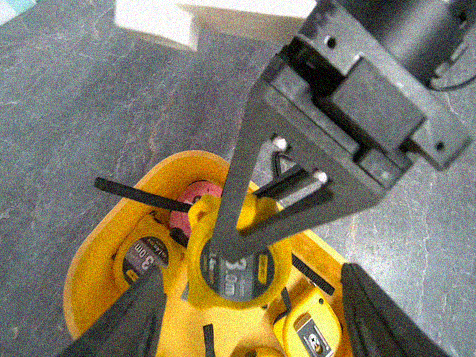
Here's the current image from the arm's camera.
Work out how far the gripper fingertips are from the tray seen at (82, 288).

0.164 meters

